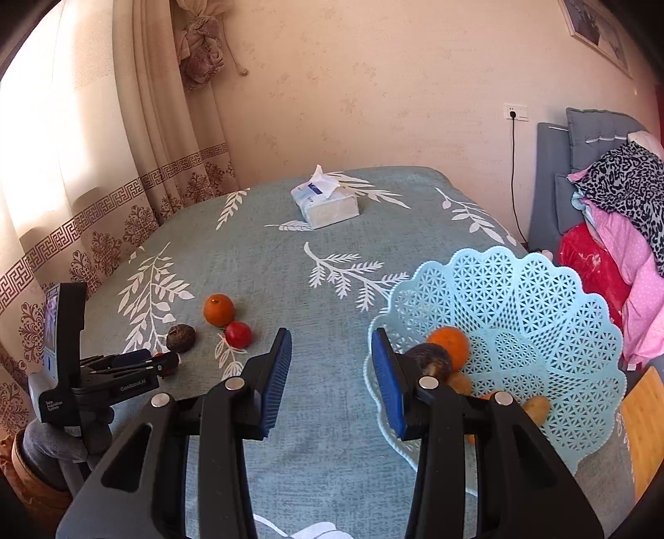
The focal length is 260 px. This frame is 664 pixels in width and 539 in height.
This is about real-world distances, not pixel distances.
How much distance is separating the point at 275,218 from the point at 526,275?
17.51 inches

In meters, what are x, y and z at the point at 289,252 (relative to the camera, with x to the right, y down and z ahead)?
(-0.061, -0.030, 0.387)

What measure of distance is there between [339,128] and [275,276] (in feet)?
3.268

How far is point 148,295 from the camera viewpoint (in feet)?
1.210

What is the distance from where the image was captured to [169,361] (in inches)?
8.84

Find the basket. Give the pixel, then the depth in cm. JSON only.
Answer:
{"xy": [540, 307], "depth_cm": 18.2}

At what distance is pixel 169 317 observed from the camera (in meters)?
0.312

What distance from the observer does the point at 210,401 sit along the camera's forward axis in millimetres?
67

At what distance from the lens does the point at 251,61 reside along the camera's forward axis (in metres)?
0.862

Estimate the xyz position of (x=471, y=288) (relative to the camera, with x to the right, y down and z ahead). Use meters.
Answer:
(0.140, 0.016, 0.223)

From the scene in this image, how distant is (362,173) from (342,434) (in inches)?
21.71

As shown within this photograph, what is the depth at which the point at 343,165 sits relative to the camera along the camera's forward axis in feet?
3.823

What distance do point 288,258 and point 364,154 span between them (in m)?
0.957

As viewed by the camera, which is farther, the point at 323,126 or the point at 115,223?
the point at 323,126

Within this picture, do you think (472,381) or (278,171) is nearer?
(472,381)

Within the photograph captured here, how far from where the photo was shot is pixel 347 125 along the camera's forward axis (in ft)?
3.452

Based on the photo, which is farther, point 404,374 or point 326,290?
point 326,290

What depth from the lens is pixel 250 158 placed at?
45.34 inches
